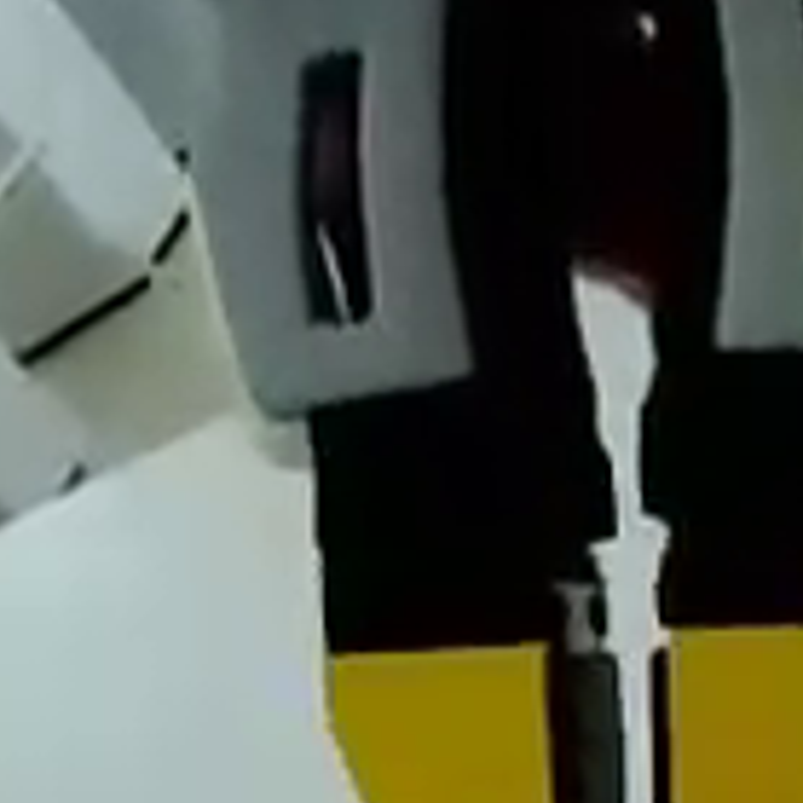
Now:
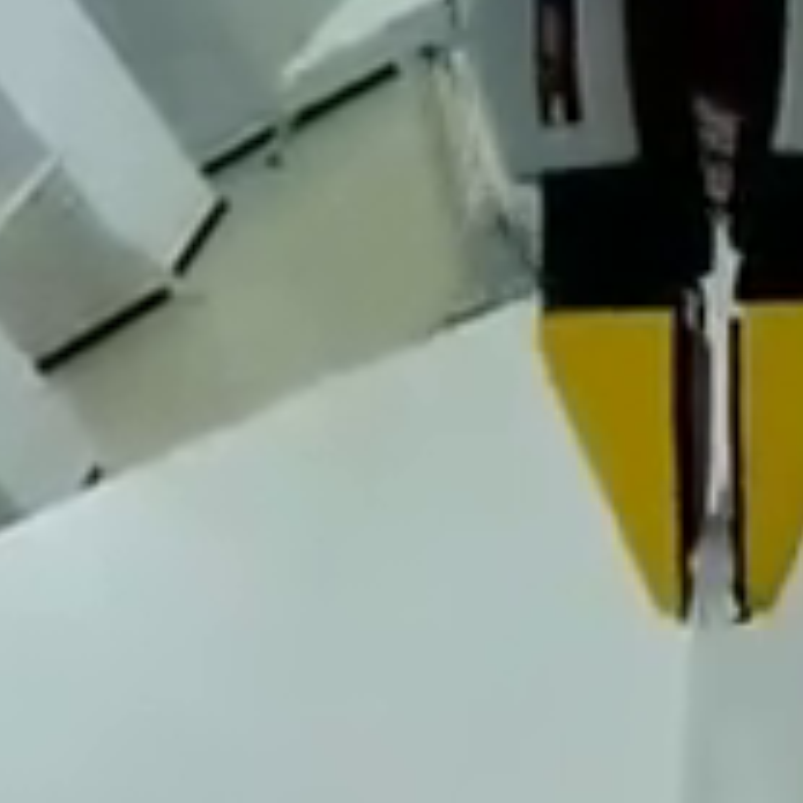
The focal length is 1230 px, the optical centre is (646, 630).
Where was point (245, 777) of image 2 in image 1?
[239, 783]
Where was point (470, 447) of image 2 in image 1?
hidden
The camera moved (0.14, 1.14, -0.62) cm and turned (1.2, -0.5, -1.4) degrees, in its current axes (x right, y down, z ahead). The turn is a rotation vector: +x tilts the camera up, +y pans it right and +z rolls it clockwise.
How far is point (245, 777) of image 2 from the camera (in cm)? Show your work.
Same point in image 1: (239, 783)
Lens distortion: too large to triangulate
Depth ≈ 66.3 cm
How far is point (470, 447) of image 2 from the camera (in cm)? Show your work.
Same point in image 1: hidden, so can't triangulate
Depth ≈ 79.0 cm
